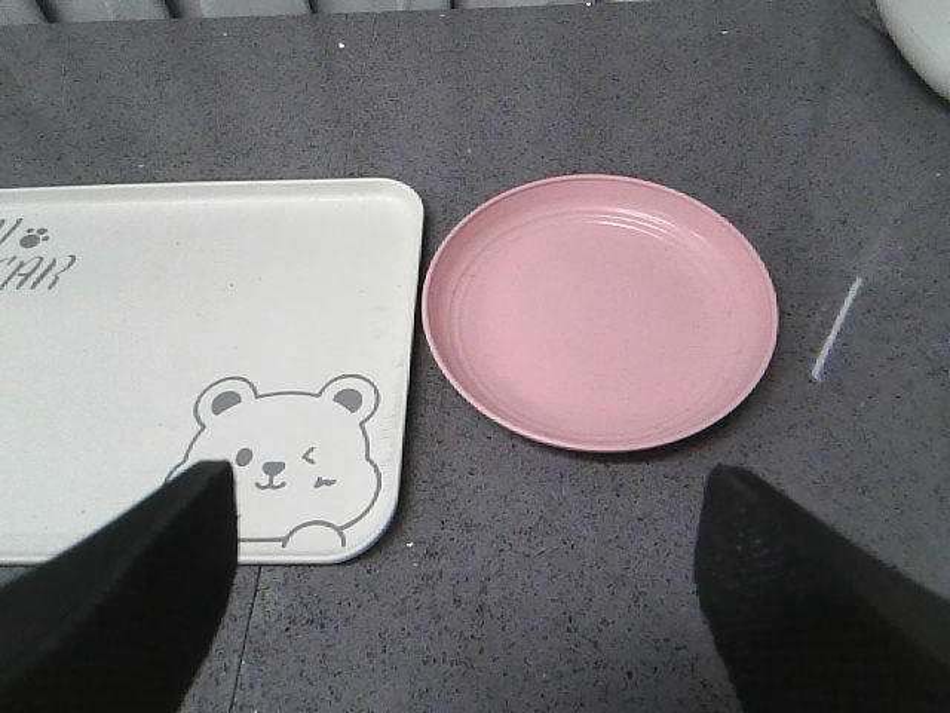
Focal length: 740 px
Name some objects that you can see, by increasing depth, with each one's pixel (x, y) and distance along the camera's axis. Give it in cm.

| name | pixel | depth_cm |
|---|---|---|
| pink plate | [581, 312] | 44.5 |
| white bear tray | [150, 331] | 45.6 |

